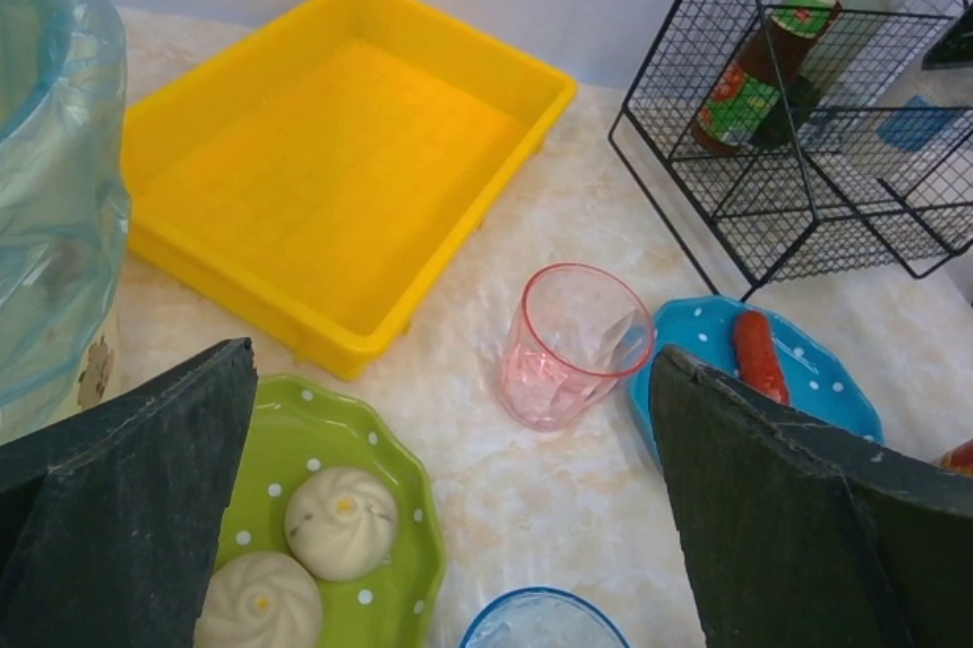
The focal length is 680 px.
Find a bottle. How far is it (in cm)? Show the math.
Pixel: (741, 98)
Edge pixels: (756, 32), (800, 64)
Apparent size = sqrt((800 - 756)^2 + (64 - 32)^2) = 54 px
Real size ≈ 4.7 cm
Distance from the camera = focal length * real size / apparent size = 680 * 4.7 / 54 = 59.2 cm
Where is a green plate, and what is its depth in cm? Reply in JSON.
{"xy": [314, 429], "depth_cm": 40.7}
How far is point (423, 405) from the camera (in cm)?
44.6
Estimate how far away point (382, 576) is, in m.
0.362
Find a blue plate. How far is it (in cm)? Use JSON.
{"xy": [696, 320], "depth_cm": 53.4}
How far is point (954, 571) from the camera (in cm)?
5.9
